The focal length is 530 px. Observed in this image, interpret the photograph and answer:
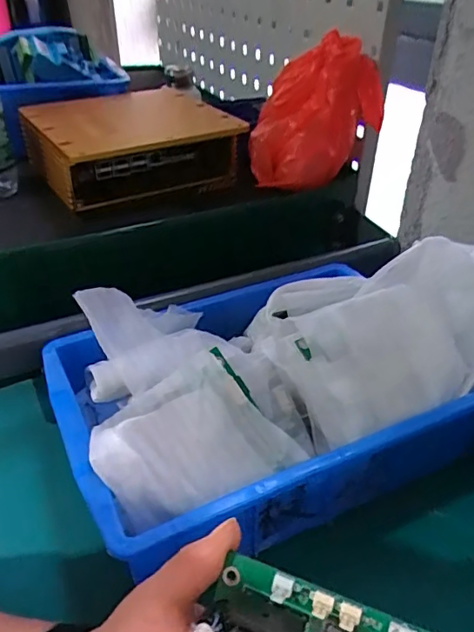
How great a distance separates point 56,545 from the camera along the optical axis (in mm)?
356

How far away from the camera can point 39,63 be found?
58.1 centimetres

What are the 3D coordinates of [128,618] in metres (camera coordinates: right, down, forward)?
(-0.048, 0.134, 0.227)

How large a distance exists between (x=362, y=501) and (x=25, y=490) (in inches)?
10.24

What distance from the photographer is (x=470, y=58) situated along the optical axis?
0.518 m

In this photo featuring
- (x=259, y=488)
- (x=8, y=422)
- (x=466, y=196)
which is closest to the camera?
(x=259, y=488)

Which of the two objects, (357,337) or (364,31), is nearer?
(357,337)

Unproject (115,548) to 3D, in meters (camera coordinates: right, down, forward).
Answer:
(-0.064, 0.122, 0.270)

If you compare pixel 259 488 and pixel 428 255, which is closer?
pixel 259 488

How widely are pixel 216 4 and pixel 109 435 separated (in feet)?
2.085

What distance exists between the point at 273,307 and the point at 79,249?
21.0 centimetres

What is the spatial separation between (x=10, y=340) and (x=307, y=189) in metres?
0.321

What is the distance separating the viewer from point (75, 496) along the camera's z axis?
394mm

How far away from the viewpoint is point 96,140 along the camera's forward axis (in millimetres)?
479

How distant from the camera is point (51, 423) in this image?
1.503 ft

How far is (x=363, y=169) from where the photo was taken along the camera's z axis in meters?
0.583

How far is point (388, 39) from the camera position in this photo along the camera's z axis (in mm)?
508

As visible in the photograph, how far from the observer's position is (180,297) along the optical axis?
0.458 metres

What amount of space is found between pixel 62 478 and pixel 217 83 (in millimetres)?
642

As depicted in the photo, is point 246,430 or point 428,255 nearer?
point 246,430

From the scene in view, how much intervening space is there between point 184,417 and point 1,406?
0.818 feet

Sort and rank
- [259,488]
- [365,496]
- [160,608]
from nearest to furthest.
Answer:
1. [160,608]
2. [259,488]
3. [365,496]

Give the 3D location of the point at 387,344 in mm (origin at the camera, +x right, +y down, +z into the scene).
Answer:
(97, 19, 342)
